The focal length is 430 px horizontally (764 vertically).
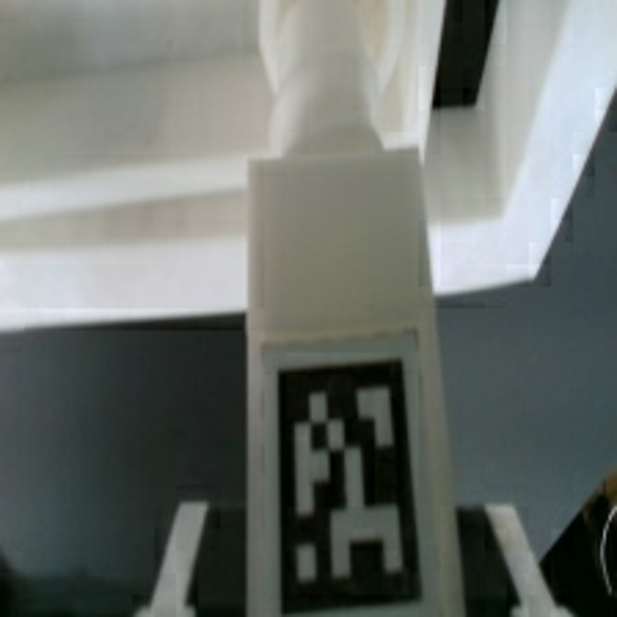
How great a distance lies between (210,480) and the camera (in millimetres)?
270

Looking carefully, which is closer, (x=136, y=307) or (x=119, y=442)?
(x=136, y=307)

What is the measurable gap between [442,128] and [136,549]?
0.889 ft

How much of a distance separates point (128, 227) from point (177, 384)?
96 millimetres

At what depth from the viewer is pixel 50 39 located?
0.125 meters

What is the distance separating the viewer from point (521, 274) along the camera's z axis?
149 mm

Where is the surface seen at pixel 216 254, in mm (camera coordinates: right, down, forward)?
(-30, -8, 133)

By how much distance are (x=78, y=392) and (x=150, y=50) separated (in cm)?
12.9

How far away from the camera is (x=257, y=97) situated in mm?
126

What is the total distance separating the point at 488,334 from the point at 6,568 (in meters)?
0.336

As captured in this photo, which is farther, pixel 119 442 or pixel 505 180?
pixel 119 442

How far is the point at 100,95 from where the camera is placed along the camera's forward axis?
12.7 cm

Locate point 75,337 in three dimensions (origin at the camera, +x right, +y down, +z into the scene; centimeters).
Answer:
(-10.7, 0.9, 19.7)

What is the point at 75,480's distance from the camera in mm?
258

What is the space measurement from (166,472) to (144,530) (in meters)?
0.054

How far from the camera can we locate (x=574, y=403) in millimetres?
258

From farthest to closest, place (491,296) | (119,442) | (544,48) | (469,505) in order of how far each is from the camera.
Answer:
(469,505)
(119,442)
(491,296)
(544,48)

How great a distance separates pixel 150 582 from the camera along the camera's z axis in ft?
1.129

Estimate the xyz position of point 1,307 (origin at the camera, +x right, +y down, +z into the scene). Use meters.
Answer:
(-0.098, 0.001, 0.137)

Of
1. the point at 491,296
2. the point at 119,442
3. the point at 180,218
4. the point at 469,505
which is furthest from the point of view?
the point at 469,505

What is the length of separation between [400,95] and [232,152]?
0.048m

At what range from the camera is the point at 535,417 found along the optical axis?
0.860 feet
